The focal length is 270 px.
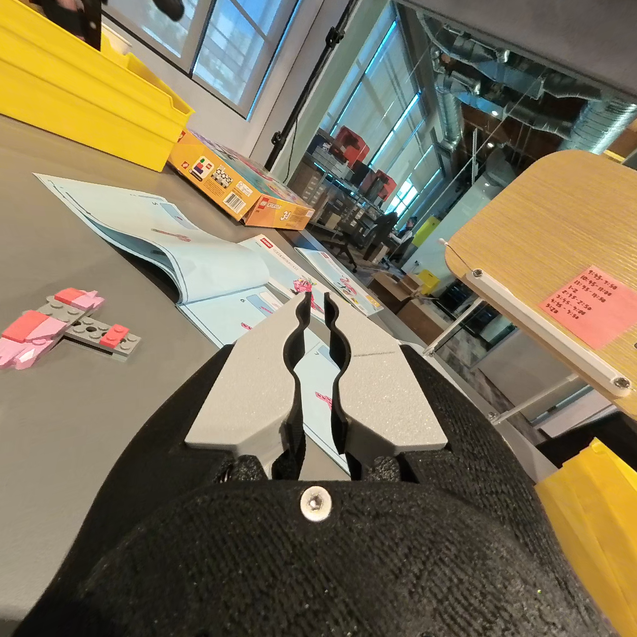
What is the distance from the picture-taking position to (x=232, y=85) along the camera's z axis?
2.776 metres

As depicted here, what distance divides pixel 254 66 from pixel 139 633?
153.32 inches

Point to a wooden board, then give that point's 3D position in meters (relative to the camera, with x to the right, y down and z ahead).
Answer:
(551,240), at (0.317, -0.106, 0.364)

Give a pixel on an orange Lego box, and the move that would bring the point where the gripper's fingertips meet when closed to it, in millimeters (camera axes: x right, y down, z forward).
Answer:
(242, 197), offset (-122, -181, 276)

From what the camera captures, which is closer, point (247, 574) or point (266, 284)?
point (247, 574)

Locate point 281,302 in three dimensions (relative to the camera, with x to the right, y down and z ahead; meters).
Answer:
(-0.046, -0.020, 0.334)

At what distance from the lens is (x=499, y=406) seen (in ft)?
10.466

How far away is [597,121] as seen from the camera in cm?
277.1

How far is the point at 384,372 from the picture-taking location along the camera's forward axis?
84 millimetres

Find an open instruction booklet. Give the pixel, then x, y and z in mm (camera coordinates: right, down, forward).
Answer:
[193, 255], at (-109, -55, 233)

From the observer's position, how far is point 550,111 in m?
3.197

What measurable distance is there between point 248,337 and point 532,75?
4144 millimetres

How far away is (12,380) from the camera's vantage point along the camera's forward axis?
0.123 m

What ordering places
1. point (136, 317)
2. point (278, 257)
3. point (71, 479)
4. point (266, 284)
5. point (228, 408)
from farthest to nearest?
point (278, 257)
point (266, 284)
point (136, 317)
point (71, 479)
point (228, 408)

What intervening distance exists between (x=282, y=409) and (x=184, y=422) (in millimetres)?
25

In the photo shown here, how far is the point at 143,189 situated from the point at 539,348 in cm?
442.7

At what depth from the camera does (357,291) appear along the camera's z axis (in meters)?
0.564

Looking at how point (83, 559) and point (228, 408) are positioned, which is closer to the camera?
point (83, 559)

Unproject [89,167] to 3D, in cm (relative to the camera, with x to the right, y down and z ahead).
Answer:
(-25.8, -16.9, 30.0)

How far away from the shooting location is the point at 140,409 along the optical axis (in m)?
0.146

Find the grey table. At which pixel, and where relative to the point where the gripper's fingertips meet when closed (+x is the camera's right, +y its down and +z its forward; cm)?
(68, 430), offset (-11.4, 6.5, -3.1)
